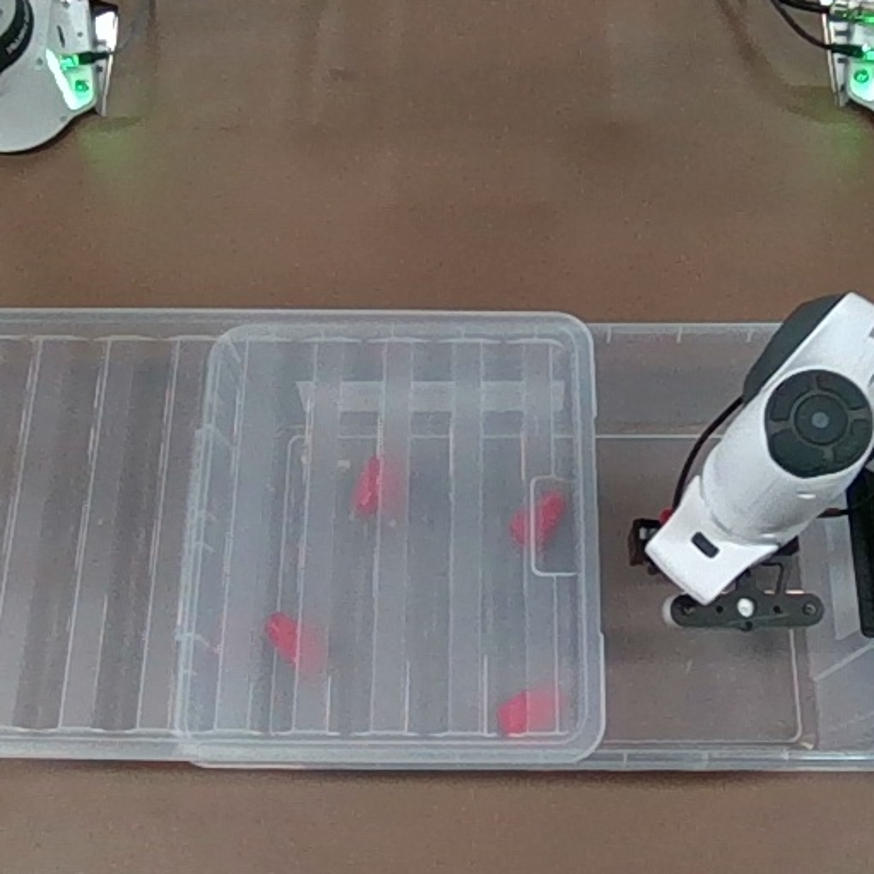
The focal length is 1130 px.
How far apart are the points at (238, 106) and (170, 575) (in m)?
0.656
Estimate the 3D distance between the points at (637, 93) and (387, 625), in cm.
74.9
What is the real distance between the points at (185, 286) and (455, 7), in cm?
47.9
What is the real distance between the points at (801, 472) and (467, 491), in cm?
31.8
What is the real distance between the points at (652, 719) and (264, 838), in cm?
37.6
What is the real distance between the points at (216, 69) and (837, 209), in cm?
74.1
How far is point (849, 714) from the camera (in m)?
1.059
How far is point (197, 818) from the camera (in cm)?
103.9
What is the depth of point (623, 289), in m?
1.229
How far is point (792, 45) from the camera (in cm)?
134.3
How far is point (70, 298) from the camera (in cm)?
123.6
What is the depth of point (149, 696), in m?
0.883
